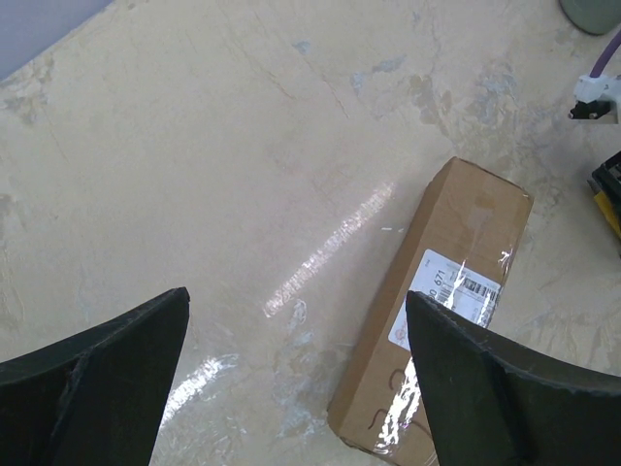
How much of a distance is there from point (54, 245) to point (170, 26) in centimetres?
25.0

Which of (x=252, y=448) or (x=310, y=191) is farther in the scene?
(x=310, y=191)

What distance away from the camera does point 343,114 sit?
386 millimetres

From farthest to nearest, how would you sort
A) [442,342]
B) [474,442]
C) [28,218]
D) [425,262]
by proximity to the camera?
1. [28,218]
2. [425,262]
3. [442,342]
4. [474,442]

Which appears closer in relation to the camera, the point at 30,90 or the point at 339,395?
the point at 339,395

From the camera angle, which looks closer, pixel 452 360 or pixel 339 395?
pixel 452 360

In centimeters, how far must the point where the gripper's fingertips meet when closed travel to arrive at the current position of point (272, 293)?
20.1

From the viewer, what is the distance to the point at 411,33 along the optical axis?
1.351 feet

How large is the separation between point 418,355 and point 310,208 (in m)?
0.247

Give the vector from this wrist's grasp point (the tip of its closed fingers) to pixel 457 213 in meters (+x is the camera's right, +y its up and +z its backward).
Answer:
(0.119, 0.042, -0.148)

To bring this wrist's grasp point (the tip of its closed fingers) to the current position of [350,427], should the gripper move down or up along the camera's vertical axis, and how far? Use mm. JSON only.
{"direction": "down", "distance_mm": 107}

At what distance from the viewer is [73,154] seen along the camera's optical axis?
0.360 meters

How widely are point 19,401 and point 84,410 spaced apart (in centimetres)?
2.0

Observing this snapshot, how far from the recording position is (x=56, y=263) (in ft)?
1.110

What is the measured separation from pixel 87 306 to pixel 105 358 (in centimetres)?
29.0

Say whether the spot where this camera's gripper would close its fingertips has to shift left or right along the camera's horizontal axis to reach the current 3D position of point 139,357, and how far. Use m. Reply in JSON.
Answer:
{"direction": "left", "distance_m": 0.042}

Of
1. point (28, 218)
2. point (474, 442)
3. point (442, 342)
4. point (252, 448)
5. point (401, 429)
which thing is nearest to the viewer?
point (474, 442)

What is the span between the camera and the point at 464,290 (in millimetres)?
284

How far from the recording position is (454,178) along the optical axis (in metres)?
0.302

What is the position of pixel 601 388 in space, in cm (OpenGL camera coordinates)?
(4.1, -2.2, -5.4)

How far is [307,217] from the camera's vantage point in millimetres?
361

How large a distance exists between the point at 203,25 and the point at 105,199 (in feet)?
0.688

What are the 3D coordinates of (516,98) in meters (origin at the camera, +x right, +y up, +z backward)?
(0.215, 0.148, -0.403)

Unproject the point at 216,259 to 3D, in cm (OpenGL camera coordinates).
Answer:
(-9.2, -2.2, -34.8)

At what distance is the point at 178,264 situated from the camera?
34.5cm

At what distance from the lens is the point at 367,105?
0.390m
